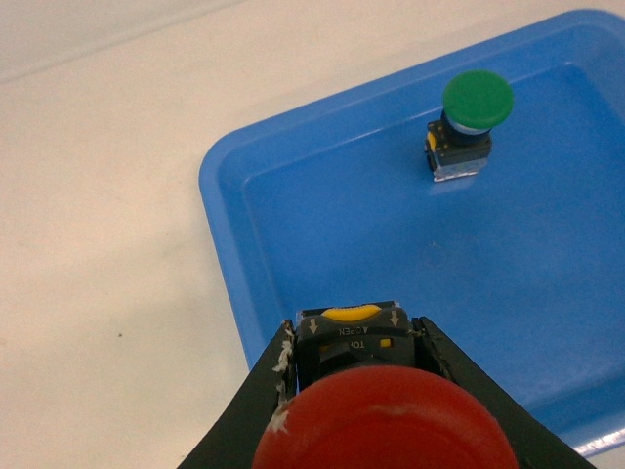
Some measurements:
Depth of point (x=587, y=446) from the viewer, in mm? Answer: Point (x=587, y=446) sits 205 mm from the camera.
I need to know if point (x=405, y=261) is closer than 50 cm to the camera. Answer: yes
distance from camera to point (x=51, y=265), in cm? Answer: In camera coordinates, point (x=51, y=265) has a depth of 30.4 cm.
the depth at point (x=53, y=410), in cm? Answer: Point (x=53, y=410) sits 27.0 cm from the camera.
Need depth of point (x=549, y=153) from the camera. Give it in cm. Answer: From the lens, point (x=549, y=153) is about 28.8 cm away.
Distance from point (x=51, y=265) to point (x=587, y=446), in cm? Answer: Between point (x=587, y=446) and point (x=51, y=265), the distance is 37.4 cm.
